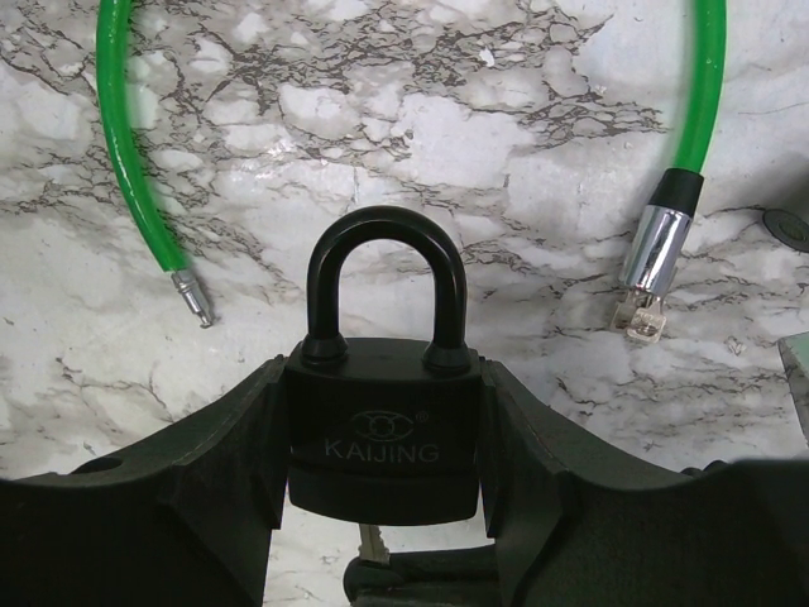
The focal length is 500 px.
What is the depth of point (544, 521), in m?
0.073
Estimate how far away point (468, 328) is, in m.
0.260
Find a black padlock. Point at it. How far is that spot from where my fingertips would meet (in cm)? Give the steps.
Where the fingertips would meet: pixel (386, 372), depth ≈ 14.9 cm
Black padlock: pixel (383, 410), depth ≈ 12.7 cm
Forward = object depth − fingertip depth = 12.7 − 14.9 = -2.2 cm
Right of the fingertips ≈ 0.0 cm
Down from the fingertips ≈ 0.7 cm
Straight-line distance = √(forward² + right² + down²) = √((-2.2)² + 0.0² + 0.7²) = 2.3 cm
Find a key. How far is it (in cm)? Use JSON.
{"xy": [372, 546], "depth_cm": 17.3}
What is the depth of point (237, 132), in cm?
24.3
